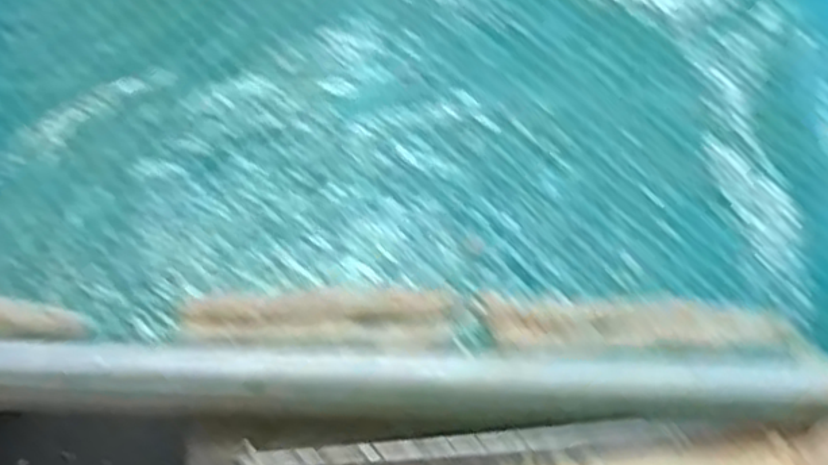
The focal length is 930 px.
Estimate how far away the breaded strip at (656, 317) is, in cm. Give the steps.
Opposite edges: (481, 321), (795, 330)
Actual span ≈ 16.5 cm
Apparent span = √((795 − 481)² + (330 − 321)²) = 314 px
Distance from the camera = focal length × actual span ÷ apparent span = 930 × 16.5 ÷ 314 = 48.9 cm
